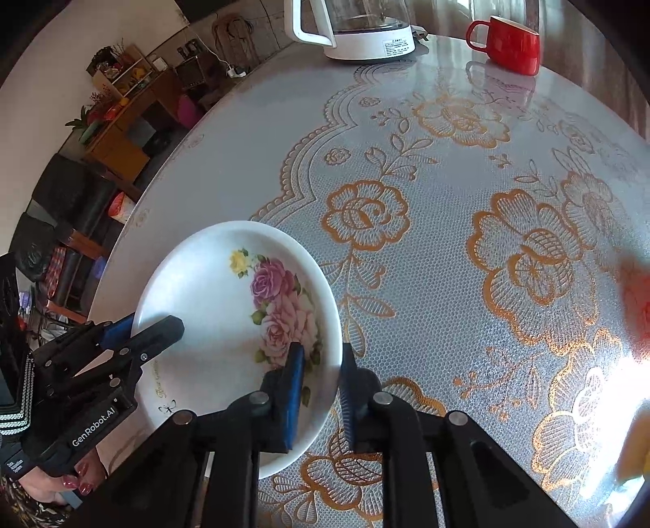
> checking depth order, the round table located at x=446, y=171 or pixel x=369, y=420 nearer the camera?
That's pixel x=369, y=420.
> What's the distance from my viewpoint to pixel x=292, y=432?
Around 7 cm.
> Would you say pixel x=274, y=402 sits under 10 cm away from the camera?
yes
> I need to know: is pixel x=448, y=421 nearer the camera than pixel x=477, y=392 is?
yes
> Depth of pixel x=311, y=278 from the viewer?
It's roughly 12 cm from the lens.
